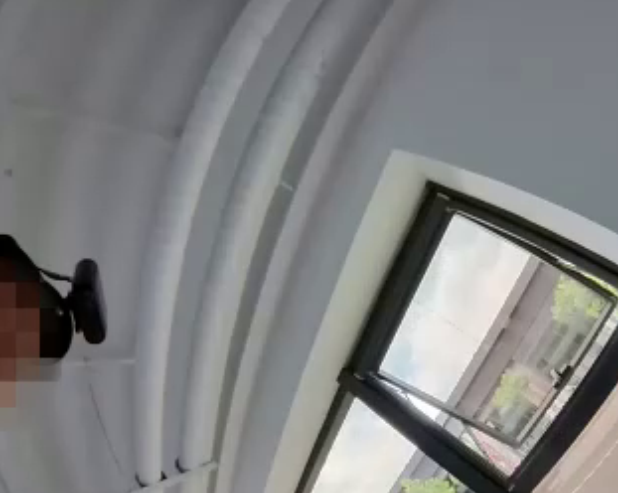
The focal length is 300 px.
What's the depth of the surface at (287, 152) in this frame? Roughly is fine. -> Somewhere near 103 cm.
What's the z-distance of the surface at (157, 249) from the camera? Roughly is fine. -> The depth is 89 cm.
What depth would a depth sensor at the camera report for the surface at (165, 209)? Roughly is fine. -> The surface at (165, 209) sits about 88 cm away.
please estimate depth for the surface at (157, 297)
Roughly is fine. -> That's 91 cm.
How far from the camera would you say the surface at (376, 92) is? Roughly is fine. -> I'd say 113 cm.
